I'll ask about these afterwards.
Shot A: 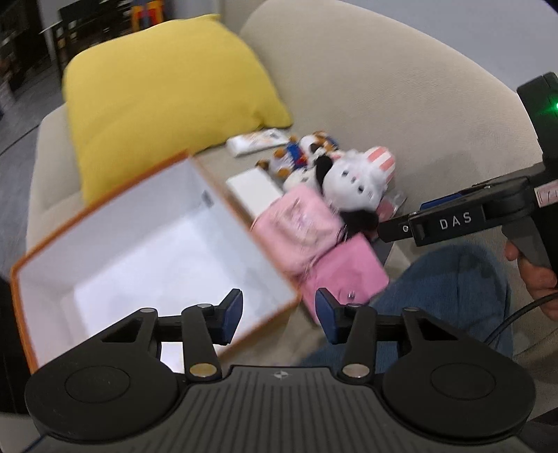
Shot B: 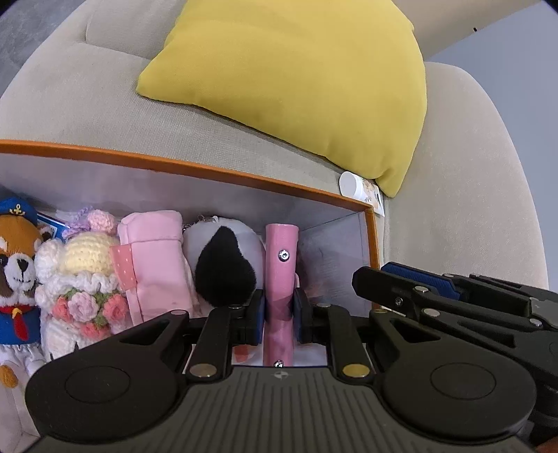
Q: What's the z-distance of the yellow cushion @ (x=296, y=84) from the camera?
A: 0.244 m
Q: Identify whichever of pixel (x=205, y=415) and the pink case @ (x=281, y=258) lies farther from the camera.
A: The pink case @ (x=281, y=258)
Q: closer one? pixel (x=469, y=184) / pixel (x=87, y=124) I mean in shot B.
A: Pixel (x=87, y=124)
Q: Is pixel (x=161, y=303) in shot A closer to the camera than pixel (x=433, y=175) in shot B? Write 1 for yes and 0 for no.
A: 1
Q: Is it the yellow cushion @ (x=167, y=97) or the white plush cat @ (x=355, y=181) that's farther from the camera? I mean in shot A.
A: The yellow cushion
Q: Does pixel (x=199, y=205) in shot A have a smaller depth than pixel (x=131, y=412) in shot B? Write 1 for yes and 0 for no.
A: 0
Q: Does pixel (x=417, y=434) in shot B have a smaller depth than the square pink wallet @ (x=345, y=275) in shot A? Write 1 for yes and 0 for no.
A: 1
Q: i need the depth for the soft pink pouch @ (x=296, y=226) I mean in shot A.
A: 0.290 m
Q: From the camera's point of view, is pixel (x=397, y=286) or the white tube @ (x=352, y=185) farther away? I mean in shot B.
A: The white tube @ (x=352, y=185)
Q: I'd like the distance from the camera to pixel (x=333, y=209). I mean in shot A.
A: 0.310 m
